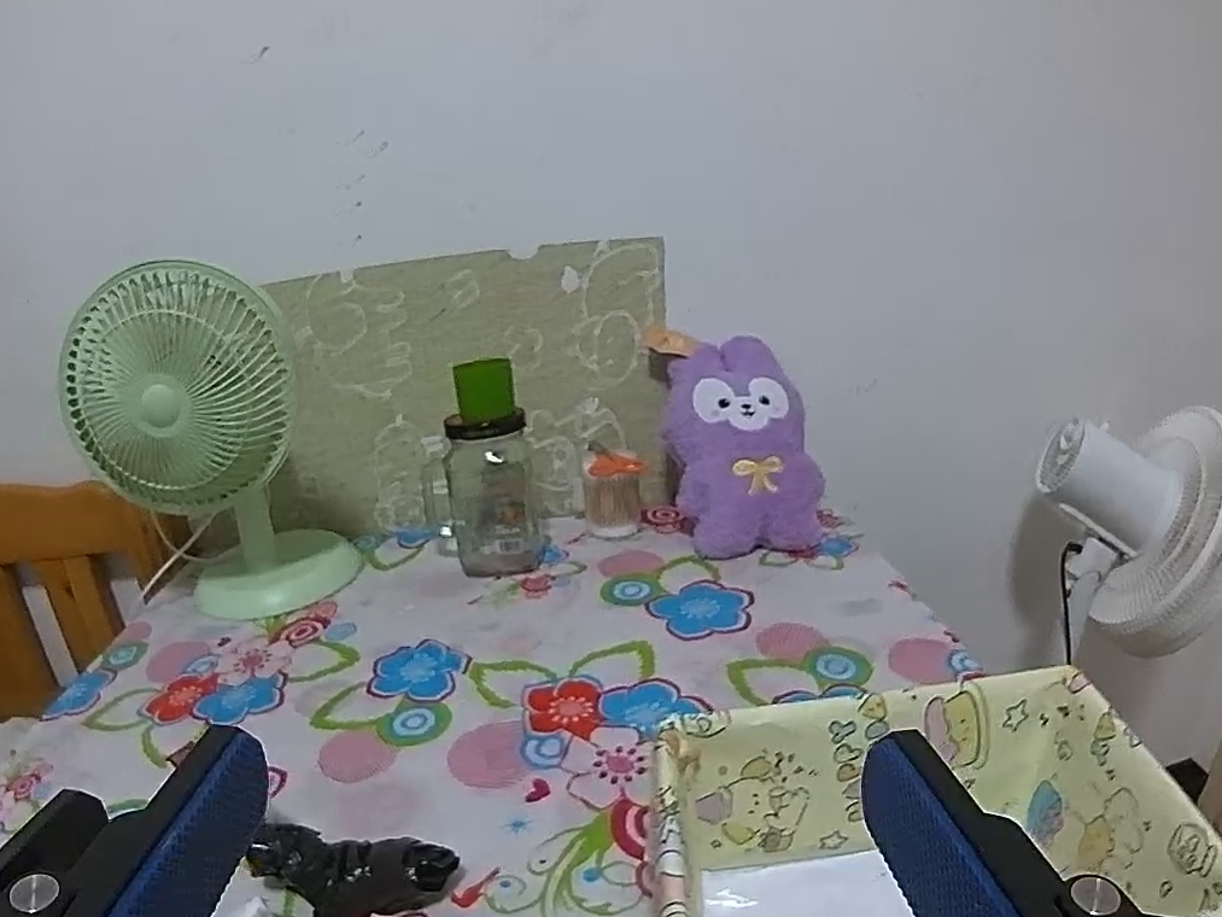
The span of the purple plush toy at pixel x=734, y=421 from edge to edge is 11.7 cm.
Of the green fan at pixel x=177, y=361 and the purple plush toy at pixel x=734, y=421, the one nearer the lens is the green fan.
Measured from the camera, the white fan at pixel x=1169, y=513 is 58.9 cm away.
